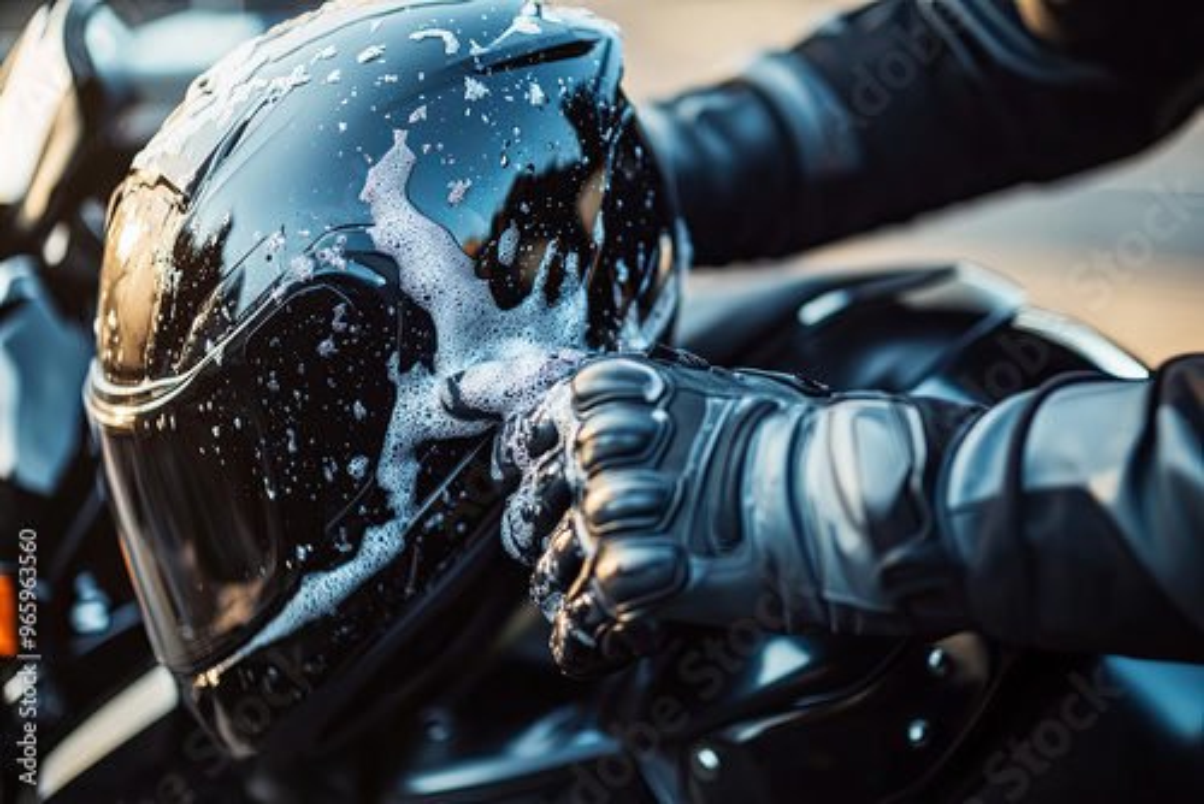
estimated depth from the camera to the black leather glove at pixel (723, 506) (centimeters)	69
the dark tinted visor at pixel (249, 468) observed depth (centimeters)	78
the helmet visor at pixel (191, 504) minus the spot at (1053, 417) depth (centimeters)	13
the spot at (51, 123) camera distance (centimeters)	92
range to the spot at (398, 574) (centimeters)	81
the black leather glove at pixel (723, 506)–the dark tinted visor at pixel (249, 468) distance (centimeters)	22
